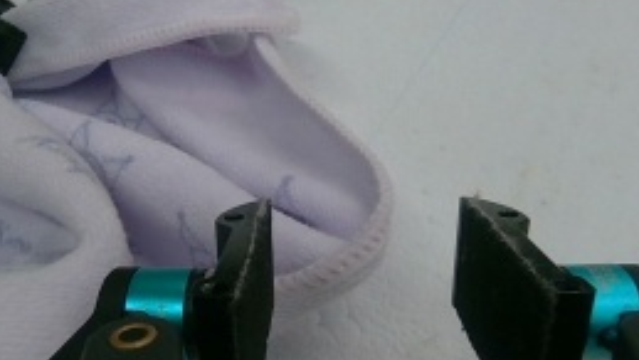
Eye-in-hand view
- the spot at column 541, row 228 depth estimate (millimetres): 173
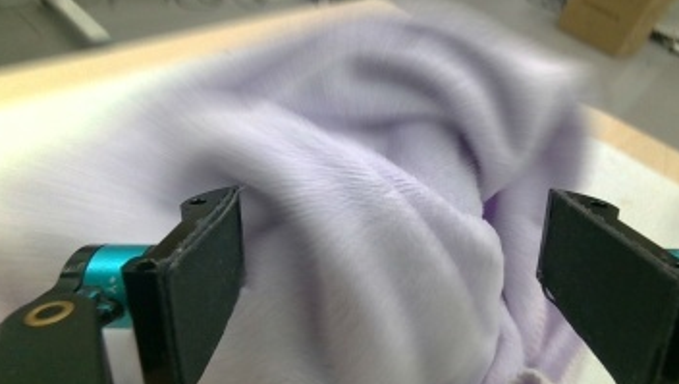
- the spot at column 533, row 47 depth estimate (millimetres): 2256
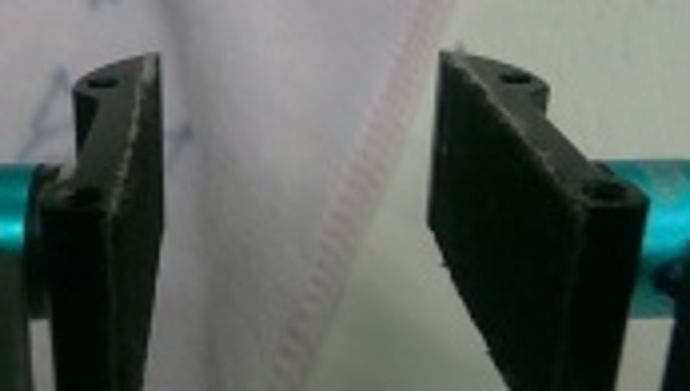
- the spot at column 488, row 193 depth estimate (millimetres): 90
